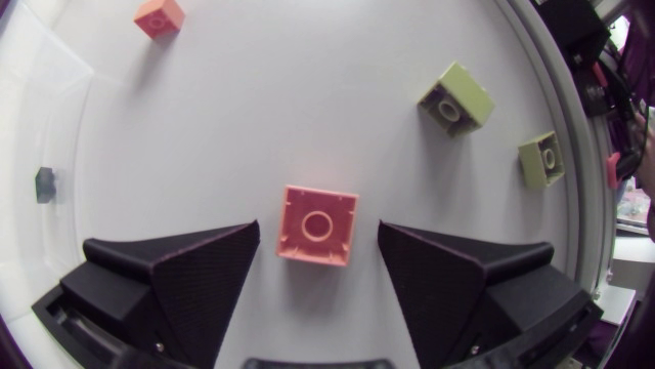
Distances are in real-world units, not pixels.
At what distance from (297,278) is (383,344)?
7.1cm

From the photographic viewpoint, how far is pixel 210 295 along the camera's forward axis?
0.215 ft

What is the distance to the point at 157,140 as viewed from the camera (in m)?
0.127

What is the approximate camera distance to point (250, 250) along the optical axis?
103 mm

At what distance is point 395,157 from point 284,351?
0.441 ft

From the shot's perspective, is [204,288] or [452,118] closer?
[204,288]

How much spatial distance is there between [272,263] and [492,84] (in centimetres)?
18.8

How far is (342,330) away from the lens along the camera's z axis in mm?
110

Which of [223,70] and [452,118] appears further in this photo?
[223,70]

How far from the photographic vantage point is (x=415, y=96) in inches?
4.93

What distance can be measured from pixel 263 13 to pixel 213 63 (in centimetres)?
5.1

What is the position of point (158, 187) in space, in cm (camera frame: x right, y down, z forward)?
(-10.3, 1.3, 12.3)

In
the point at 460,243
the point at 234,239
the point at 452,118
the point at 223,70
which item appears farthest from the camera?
the point at 223,70

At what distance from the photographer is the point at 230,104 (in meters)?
0.128

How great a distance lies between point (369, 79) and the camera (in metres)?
0.127

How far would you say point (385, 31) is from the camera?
132 mm

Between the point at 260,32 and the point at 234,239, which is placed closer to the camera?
the point at 234,239

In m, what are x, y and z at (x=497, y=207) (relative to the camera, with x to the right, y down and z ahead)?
(0.116, 0.026, 0.115)

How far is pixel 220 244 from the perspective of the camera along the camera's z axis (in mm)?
76

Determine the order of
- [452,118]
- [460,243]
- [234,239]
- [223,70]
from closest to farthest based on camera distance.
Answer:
[460,243]
[234,239]
[452,118]
[223,70]

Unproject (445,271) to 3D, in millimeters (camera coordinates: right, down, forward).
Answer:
(39, 32, 58)

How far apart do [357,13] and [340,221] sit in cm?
13.6

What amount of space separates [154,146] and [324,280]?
5.36 inches
